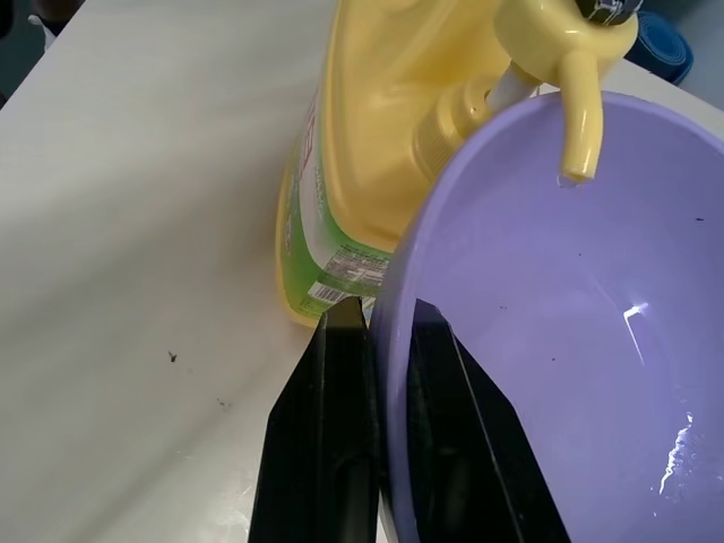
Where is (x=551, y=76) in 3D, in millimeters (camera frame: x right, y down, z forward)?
(41, -41, 93)

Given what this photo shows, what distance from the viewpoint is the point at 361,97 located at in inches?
5.75

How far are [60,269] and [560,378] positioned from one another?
0.781ft

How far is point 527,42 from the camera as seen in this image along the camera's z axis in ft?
0.30

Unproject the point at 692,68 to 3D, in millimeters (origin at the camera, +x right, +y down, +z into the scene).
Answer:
(634, -382, 834)

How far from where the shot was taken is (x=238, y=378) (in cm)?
23.6

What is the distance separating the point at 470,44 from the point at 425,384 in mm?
116

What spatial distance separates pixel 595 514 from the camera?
0.412 ft

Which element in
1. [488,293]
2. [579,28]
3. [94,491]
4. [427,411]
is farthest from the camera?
[94,491]

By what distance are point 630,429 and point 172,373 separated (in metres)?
0.20

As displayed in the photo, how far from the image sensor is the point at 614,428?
0.13m

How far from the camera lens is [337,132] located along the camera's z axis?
150mm

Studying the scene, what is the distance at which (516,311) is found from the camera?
12.8cm

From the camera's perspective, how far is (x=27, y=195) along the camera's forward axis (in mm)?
239

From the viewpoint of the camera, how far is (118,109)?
0.28 m

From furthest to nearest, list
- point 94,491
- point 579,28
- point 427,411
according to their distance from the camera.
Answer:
point 94,491
point 579,28
point 427,411

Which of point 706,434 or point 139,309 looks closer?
point 706,434

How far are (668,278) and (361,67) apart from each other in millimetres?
119

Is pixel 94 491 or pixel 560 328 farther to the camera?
pixel 94 491

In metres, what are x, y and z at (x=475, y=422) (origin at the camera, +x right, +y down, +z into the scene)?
(0.016, 0.021, 0.061)

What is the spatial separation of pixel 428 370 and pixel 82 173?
261 mm

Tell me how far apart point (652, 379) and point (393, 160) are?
10.6cm

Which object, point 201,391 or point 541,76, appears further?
point 201,391
